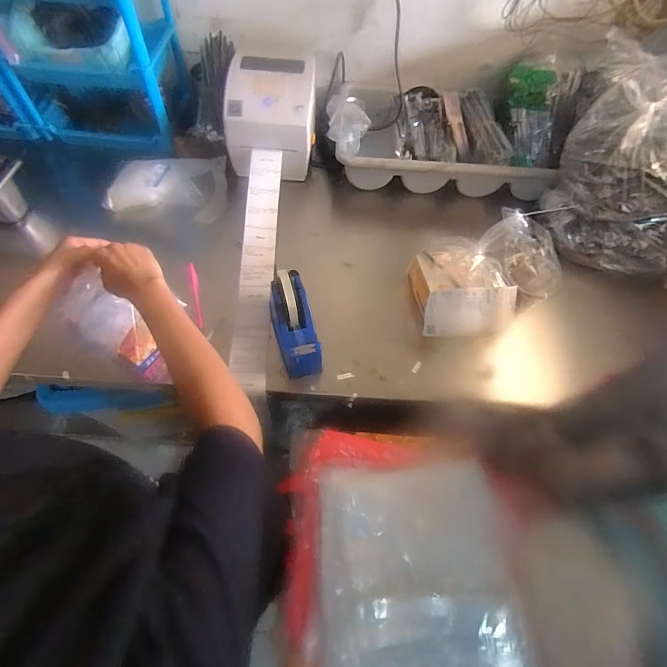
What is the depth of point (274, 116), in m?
0.746
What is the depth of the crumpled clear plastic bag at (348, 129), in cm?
79.6
